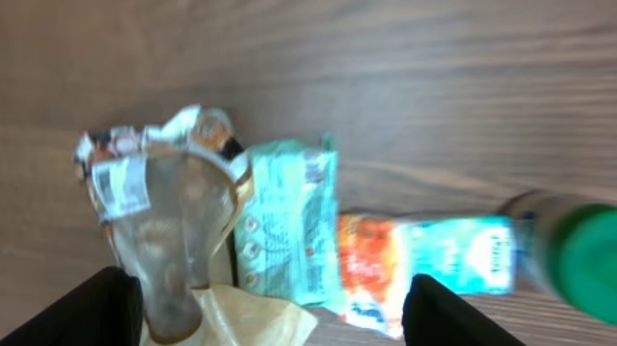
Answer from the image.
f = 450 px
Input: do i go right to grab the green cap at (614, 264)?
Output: yes
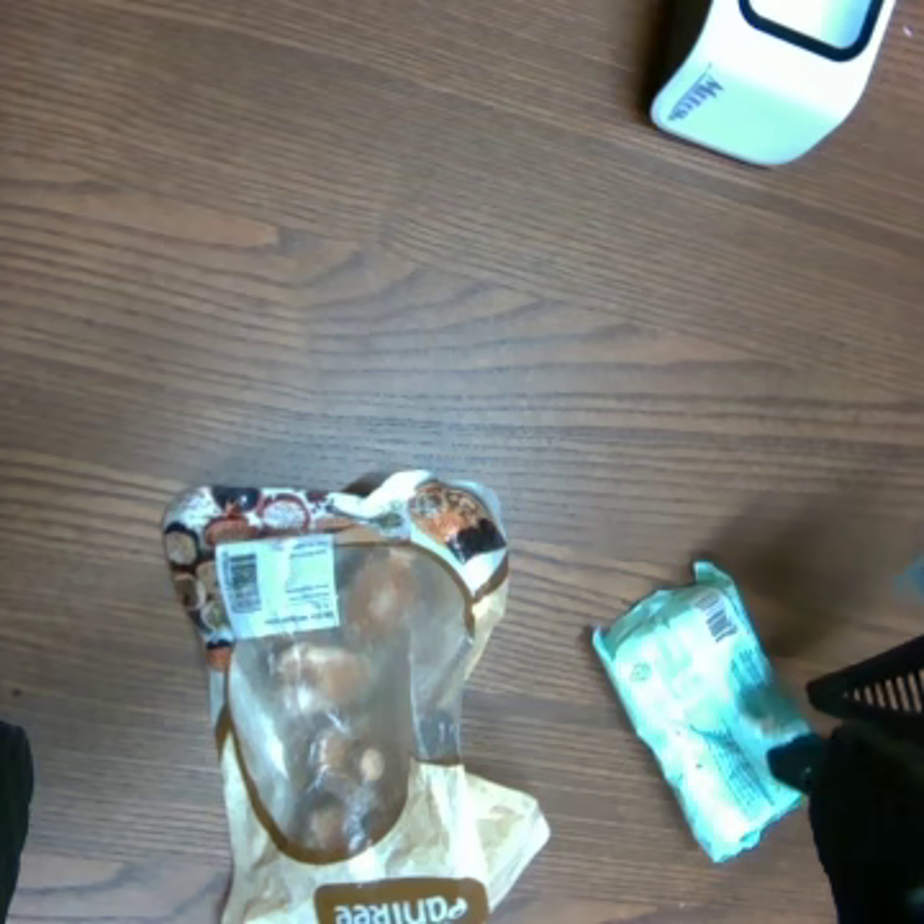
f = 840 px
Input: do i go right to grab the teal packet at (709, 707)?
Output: yes
